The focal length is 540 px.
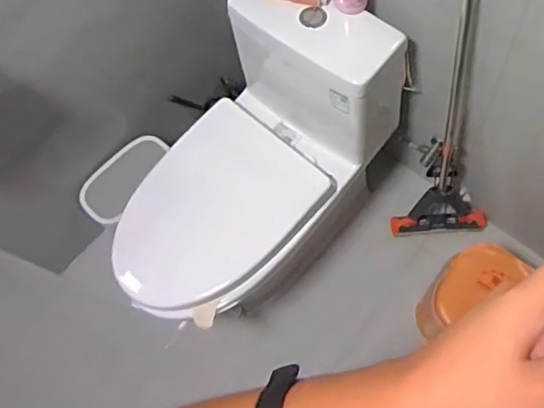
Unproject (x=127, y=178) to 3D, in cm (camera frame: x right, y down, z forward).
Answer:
(-37.7, -7.7, 156.8)

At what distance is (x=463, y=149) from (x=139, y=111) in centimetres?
92.2

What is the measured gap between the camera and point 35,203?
4.615ft

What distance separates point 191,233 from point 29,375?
2.383 feet

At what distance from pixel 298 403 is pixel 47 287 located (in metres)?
1.547

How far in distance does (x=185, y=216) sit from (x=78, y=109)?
0.390 m

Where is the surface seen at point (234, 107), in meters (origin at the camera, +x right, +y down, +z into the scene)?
(-0.084, -0.239, 1.347)

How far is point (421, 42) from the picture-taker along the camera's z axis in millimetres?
1191

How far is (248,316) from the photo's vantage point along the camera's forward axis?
169.7 cm

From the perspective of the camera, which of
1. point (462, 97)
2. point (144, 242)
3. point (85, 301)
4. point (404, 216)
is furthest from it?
point (85, 301)

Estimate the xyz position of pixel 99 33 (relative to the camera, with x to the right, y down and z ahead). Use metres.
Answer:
(-0.422, -0.436, 1.431)

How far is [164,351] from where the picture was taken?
1.744m

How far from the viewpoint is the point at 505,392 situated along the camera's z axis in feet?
0.886

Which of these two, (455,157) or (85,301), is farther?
(85,301)

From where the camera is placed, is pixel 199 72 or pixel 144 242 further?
pixel 199 72

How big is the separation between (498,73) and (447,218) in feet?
2.149

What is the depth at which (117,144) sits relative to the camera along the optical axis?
1.599 meters

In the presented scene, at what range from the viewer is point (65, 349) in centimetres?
180.3

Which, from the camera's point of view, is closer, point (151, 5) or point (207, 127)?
point (207, 127)

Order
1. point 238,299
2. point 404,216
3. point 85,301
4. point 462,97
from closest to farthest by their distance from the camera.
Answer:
point 462,97
point 238,299
point 404,216
point 85,301

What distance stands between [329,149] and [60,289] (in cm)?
92.7

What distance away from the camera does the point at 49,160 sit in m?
1.436

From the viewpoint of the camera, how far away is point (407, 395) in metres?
0.307
